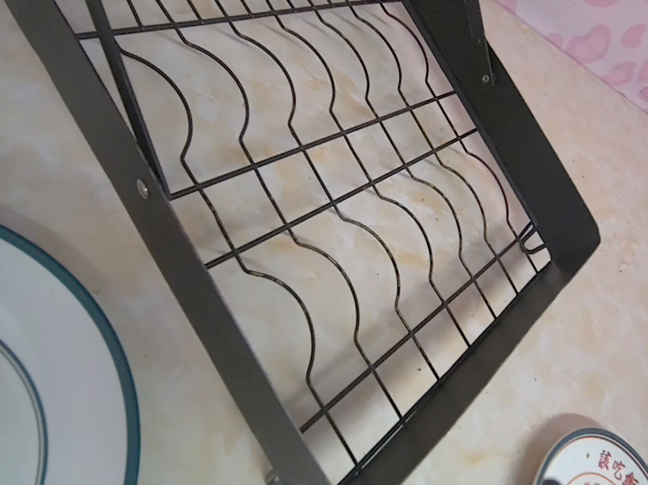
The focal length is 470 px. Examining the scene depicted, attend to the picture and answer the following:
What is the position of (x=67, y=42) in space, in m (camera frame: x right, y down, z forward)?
(-0.100, -0.076, 0.213)

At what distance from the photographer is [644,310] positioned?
17.57 inches

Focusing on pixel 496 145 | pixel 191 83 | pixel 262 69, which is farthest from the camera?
pixel 496 145

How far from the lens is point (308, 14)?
13.37 inches

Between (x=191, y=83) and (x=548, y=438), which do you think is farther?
(x=548, y=438)

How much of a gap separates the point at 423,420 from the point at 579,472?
173 millimetres

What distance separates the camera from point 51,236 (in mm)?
248

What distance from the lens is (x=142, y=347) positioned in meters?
0.246

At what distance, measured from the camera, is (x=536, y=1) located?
554 mm

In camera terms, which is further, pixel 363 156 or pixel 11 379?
pixel 363 156

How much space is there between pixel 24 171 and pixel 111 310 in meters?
0.074

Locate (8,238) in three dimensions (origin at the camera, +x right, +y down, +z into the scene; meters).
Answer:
(-0.125, -0.001, 0.220)

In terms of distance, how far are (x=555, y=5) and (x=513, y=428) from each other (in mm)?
501

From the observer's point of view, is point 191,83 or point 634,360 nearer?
point 191,83

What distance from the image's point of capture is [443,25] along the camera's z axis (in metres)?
0.378

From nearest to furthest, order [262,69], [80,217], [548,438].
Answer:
[80,217] < [262,69] < [548,438]

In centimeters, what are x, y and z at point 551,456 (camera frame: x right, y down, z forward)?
(16.3, 14.3, 30.7)

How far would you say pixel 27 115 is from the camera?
264 millimetres

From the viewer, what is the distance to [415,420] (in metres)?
0.255

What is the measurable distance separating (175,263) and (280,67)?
0.150 m

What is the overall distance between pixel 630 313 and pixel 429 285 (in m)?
0.279

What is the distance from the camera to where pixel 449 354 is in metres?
0.293

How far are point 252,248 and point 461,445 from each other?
7.12 inches
